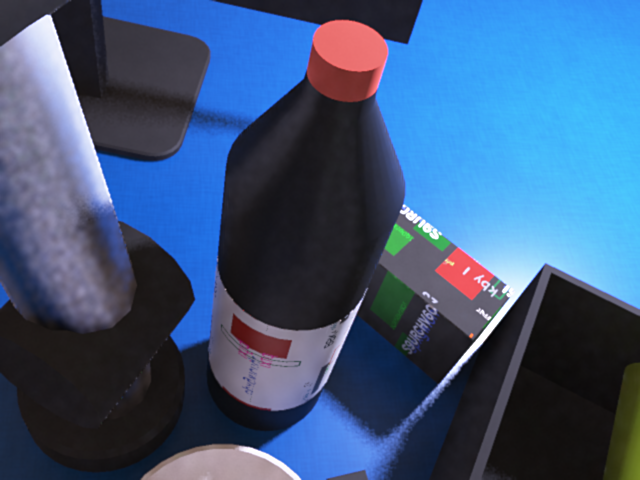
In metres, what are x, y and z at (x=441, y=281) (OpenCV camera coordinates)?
(0.088, 0.030, 0.503)

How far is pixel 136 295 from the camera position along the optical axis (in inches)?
14.83

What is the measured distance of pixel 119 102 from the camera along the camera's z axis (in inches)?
25.20

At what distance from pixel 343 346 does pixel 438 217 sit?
0.17m

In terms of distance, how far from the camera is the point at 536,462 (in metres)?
0.52

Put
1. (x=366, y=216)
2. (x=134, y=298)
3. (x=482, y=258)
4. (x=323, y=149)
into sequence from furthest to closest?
(x=482, y=258) > (x=134, y=298) > (x=366, y=216) > (x=323, y=149)

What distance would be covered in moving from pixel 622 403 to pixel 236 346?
0.24m

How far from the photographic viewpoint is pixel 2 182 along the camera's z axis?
27.1 cm

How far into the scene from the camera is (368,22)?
22.40 inches

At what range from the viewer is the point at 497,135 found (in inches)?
28.24

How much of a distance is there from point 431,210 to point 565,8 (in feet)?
1.34

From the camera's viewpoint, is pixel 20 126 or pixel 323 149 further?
pixel 323 149

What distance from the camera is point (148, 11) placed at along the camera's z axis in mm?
735

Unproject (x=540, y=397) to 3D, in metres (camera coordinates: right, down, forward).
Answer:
(0.174, 0.124, 0.547)

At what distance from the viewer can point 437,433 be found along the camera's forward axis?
0.52 m

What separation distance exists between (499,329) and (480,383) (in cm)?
5.3

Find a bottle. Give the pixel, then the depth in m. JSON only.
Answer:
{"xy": [302, 232], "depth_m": 0.305}

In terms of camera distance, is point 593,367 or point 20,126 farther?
point 593,367
